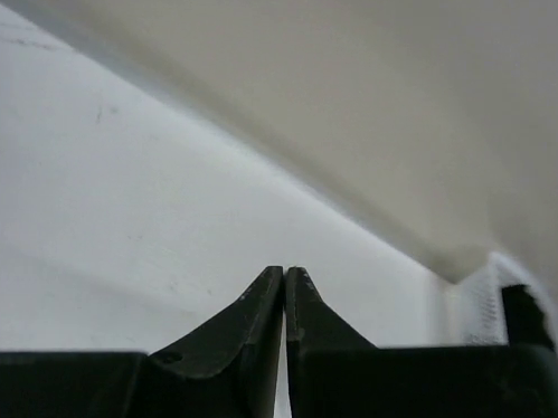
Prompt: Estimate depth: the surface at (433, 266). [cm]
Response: About 79.2 centimetres.

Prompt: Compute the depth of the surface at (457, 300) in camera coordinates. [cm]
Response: About 75.0 centimetres.

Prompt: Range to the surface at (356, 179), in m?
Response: About 0.633 metres.

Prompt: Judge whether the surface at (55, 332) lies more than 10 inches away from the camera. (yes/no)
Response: Yes.

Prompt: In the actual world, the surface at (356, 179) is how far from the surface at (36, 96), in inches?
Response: About 16.0 inches.

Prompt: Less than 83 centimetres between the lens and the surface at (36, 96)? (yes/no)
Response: Yes.

